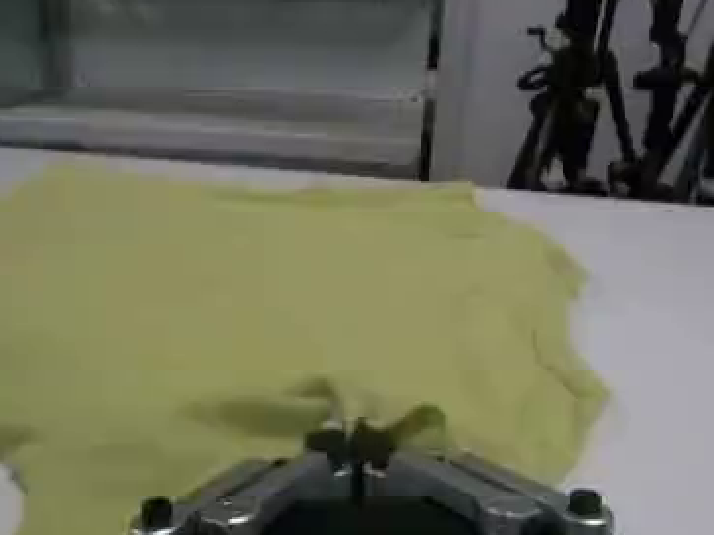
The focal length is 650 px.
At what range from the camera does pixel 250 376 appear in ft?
1.057

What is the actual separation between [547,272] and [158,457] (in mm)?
302

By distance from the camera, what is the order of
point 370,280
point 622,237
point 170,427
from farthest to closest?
point 622,237
point 370,280
point 170,427

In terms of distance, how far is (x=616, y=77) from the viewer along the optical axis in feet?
3.834

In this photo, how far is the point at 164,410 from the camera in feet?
0.964

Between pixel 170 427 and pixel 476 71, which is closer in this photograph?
pixel 170 427

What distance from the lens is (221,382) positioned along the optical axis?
1.041 ft

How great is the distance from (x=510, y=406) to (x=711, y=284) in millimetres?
241

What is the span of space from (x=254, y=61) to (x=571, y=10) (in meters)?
0.687

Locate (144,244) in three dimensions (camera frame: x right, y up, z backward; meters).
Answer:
(-0.163, 0.017, -0.494)

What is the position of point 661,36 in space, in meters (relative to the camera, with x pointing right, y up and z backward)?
(0.501, 0.379, -1.106)

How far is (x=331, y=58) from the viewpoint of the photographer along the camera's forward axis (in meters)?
1.450

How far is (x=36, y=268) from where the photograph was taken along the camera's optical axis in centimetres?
44.5

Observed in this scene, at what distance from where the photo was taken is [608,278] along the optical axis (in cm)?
47.0

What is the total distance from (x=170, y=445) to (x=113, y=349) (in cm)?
9.7

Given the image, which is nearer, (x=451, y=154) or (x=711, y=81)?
(x=711, y=81)

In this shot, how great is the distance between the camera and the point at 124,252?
0.479 m

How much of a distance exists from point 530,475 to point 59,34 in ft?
5.307

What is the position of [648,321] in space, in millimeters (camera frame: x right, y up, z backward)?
(180, -34, -408)

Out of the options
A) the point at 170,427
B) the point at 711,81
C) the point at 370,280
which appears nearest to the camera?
the point at 170,427

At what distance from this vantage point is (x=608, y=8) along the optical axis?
1.000 m

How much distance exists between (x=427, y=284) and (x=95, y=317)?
212 mm
